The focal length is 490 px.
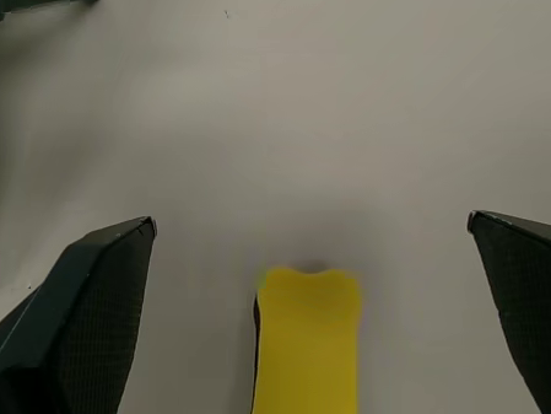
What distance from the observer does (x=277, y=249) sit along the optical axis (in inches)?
6.96

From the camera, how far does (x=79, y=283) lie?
0.222 ft

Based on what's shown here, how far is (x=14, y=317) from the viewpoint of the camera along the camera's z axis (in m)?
0.063

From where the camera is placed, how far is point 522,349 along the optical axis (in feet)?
0.288

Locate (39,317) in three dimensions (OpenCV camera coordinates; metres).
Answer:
(-0.031, 0.014, 0.063)

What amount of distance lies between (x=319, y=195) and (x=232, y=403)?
7.9 cm

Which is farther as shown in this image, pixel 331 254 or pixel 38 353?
pixel 331 254

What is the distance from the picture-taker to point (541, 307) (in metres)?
0.080

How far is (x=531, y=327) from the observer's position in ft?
0.276

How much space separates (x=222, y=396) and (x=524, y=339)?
0.106 meters

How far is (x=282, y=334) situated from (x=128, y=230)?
0.085 metres

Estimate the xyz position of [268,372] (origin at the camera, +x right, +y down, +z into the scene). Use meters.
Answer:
(-0.002, 0.052, 0.154)

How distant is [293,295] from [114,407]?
9.1cm

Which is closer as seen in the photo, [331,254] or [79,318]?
[79,318]

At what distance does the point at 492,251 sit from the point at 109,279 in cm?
7.2

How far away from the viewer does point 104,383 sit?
0.073m

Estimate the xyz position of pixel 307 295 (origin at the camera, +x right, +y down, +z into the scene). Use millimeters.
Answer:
(11, 29, 163)

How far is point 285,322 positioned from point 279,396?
0.074 ft

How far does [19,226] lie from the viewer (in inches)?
6.81

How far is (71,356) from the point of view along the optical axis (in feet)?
0.207
